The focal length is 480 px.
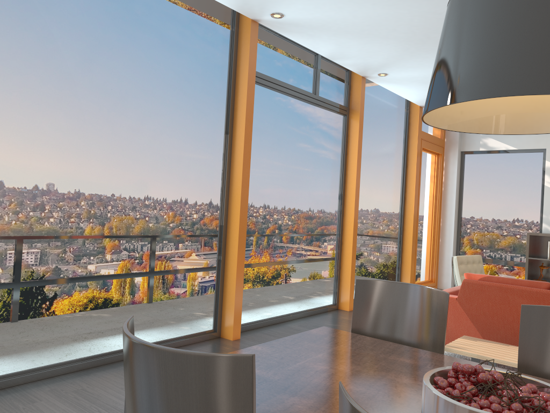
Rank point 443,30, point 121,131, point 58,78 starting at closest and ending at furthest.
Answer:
point 443,30 → point 58,78 → point 121,131

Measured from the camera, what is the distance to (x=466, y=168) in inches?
349

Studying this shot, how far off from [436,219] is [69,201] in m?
6.93

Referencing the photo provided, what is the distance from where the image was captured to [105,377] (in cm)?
349

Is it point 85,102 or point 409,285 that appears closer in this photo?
point 409,285

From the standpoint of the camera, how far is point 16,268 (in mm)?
3241

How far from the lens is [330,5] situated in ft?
14.0

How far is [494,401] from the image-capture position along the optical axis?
1.30m

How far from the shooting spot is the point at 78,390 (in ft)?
10.5

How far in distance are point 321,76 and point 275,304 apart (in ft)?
9.43

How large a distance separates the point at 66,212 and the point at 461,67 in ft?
10.00

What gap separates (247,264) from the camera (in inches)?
199

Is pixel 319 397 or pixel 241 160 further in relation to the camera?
pixel 241 160

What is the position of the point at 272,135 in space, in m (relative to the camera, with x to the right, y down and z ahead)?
(-0.03, -0.74, 5.28)

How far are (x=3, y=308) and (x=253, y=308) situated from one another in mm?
2556

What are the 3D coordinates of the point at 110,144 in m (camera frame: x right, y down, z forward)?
(-1.29, -0.46, 3.76)

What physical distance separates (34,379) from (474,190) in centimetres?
775

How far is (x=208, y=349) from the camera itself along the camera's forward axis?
4.31m

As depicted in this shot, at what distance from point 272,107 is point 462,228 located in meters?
5.25

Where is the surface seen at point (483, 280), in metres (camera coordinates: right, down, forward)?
(1.74, 0.65, 3.98)

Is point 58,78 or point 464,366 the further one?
point 58,78

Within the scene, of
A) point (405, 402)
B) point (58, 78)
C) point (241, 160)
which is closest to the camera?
point (405, 402)

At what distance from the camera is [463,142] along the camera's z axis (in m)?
8.84
